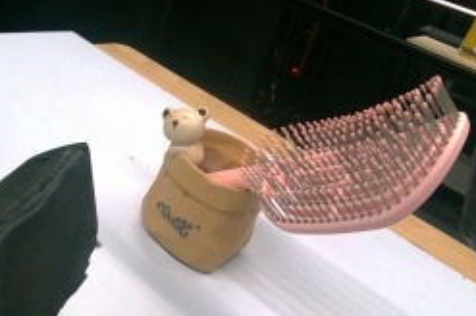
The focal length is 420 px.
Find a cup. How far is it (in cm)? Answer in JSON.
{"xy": [201, 201], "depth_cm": 27.1}
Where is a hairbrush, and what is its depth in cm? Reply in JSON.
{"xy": [363, 158], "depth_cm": 20.1}
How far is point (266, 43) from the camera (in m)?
1.594
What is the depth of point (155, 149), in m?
0.423
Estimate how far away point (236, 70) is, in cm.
164.2
